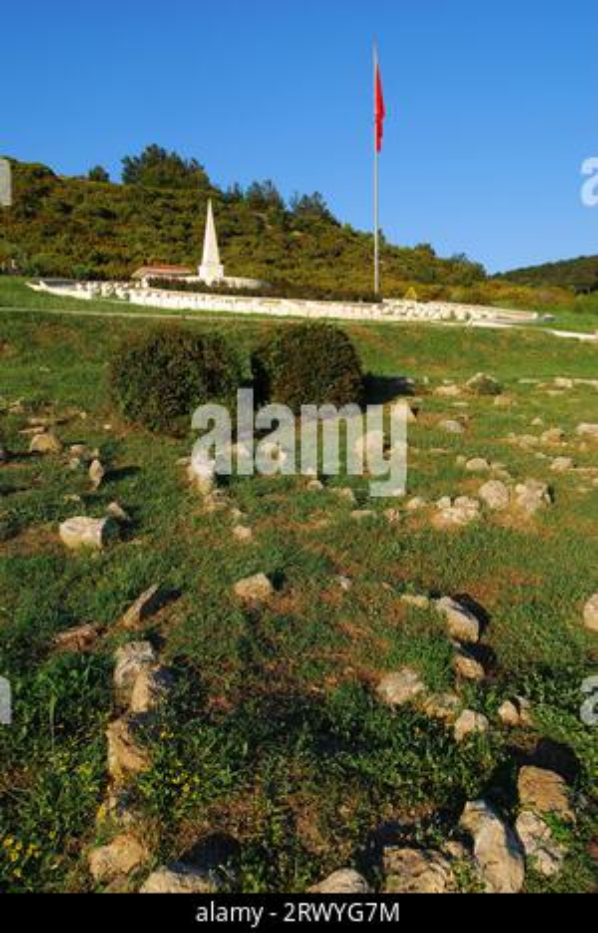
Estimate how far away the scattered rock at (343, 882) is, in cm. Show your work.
Edges: (310, 887), (369, 887)
Real size ~ 22.6 cm
Apparent size = 369 - 310 = 59 px
Focal length ~ 730 px
Depth = focal length * real size / apparent size = 730 * 22.6 / 59 = 279.6 cm
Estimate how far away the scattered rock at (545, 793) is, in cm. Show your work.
Edges: (517, 793), (570, 793)
Real size ~ 24.2 cm
Apparent size = 570 - 517 = 53 px
Depth = focal length * real size / apparent size = 730 * 24.2 / 53 = 333.3 cm
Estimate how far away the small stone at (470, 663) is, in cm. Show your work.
Edges: (453, 657), (485, 676)
Real size ~ 22.1 cm
Apparent size = sqrt((485 - 453)**2 + (676 - 657)**2) = 37 px
Depth = focal length * real size / apparent size = 730 * 22.1 / 37 = 436.0 cm
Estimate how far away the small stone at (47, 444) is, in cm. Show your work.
Edges: (28, 446), (61, 446)
Real size ~ 37.5 cm
Apparent size = 61 - 28 = 33 px
Depth = focal length * real size / apparent size = 730 * 37.5 / 33 = 829.5 cm
